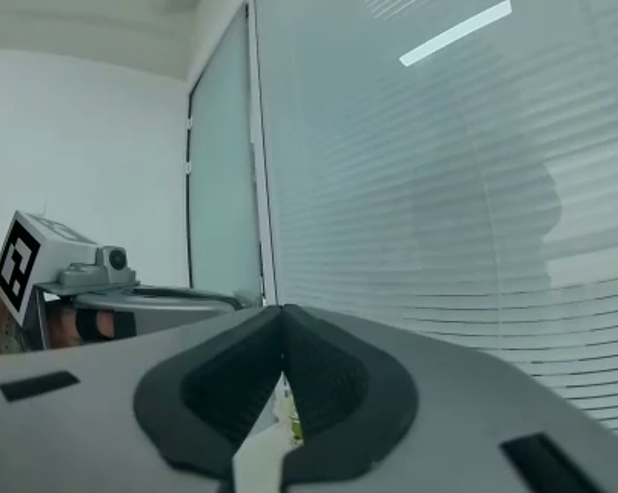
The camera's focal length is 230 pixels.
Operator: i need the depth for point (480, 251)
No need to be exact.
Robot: Maybe 0.35m.
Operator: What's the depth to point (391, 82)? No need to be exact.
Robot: Roughly 0.39m from the viewpoint.
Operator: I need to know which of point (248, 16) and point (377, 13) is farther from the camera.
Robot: That's point (248, 16).
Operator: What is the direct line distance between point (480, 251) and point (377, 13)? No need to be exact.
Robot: About 0.55m, straight-line.
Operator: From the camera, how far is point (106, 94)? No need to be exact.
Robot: About 0.97m.
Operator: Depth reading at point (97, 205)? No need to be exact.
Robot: It's roughly 1.03m from the lens.
